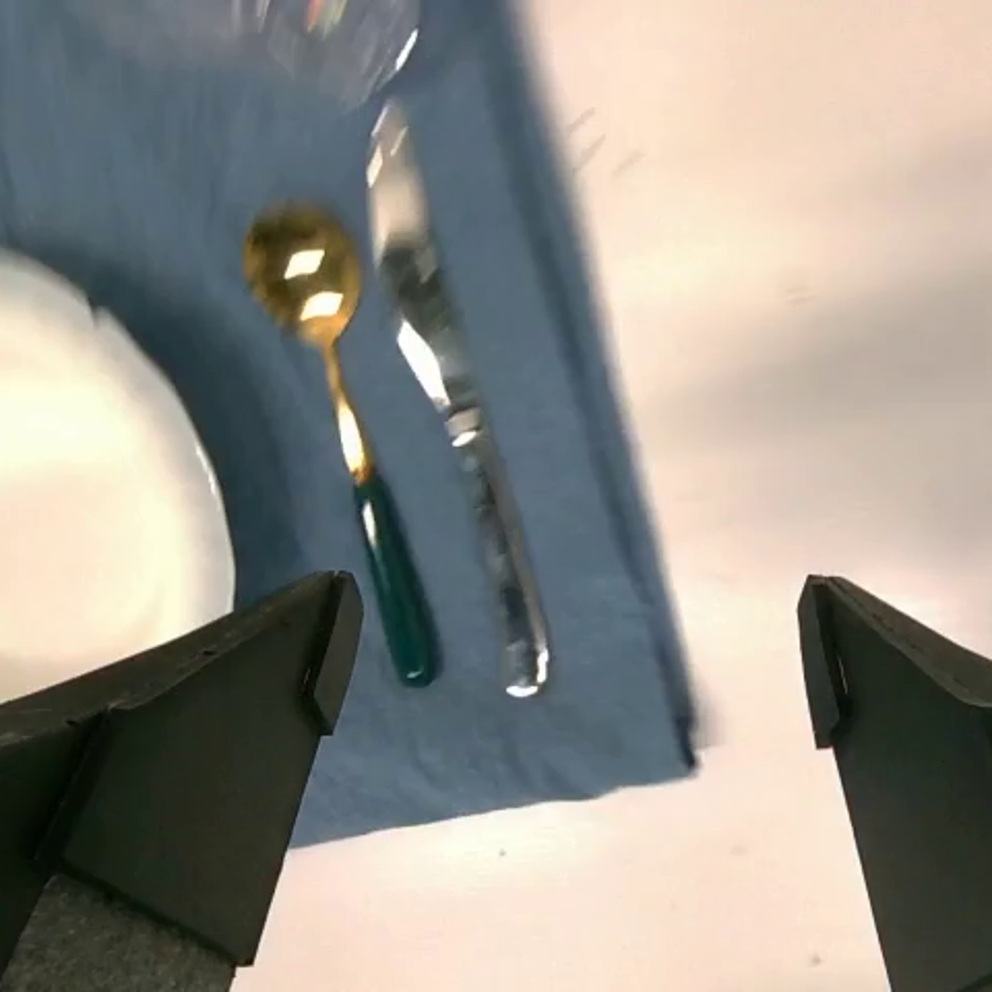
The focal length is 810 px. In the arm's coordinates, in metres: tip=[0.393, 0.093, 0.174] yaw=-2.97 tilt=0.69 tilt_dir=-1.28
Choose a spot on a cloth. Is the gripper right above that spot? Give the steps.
Cloth: at (122, 170)
Going straight down, the gripper lands at: (636, 464)
Error right in the picture ≈ -0.187 m
Error up in the picture ≈ 0.108 m
Picture right, in the arm's axes = (cos(yaw), sin(yaw)) = (cos(-2.97), sin(-2.97)) = (-0.985, -0.171)
Picture up, in the arm's axes = (-sin(yaw), cos(yaw)) = (0.171, -0.985)
Move = error right · picture right + error up · picture up = -0.187 · (-0.985, -0.171) + 0.108 · (0.171, -0.985) = (0.203, -0.074) m
New position = tip + move = (0.393, 0.093) + (0.203, -0.074) = (0.596, 0.019) m
Length of the move = √(0.203² + (-0.074)²) = 0.216 m
Lined up (within 0.02 m)? 0.216 ≥ 0.02, so no
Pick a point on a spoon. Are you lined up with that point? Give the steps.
Spoon: at (302, 263)
Going straight down, the gripper lands at: (636, 464)
Error right in the picture ≈ -0.119 m
Error up in the picture ≈ 0.073 m
Picture right, in the arm's axes = (cos(yaw), sin(yaw)) = (cos(-2.97), sin(-2.97)) = (-0.985, -0.171)
Picture up, in the arm's axes = (-sin(yaw), cos(yaw)) = (0.171, -0.985)
Move = error right · picture right + error up · picture up = -0.119 · (-0.985, -0.171) + 0.073 · (0.171, -0.985) = (0.130, -0.052) m
New position = tip + move = (0.393, 0.093) + (0.130, -0.052) = (0.523, 0.041) m
Length of the move = √(0.130² + (-0.052)²) = 0.140 m
Lined up (within 0.02 m)? 0.140 ≥ 0.02, so no
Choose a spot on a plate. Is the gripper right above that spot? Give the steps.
Plate: at (77, 517)
Going straight down, the gripper lands at: (636, 464)
Error right in the picture ≈ -0.220 m
Error up in the picture ≈ -0.023 m
Picture right, in the arm's axes = (cos(yaw), sin(yaw)) = (cos(-2.97), sin(-2.97)) = (-0.985, -0.171)
Picture up, in the arm's axes = (-sin(yaw), cos(yaw)) = (0.171, -0.985)
Move = error right · picture right + error up · picture up = -0.220 · (-0.985, -0.171) + (-0.023) · (0.171, -0.985) = (0.213, 0.060) m
New position = tip + move = (0.393, 0.093) + (0.213, 0.060) = (0.606, 0.153) m
Length of the move = √(0.213² + 0.060²) = 0.221 m
Lined up (within 0.02 m)? 0.221 ≥ 0.02, so no
